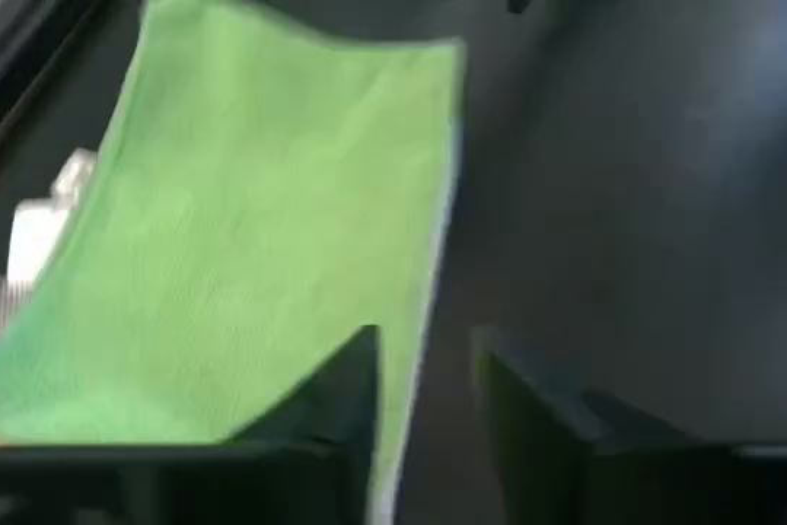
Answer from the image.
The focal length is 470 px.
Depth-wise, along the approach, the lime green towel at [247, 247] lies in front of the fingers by 9.1 cm.
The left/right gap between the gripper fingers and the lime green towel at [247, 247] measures 6.8 cm left.
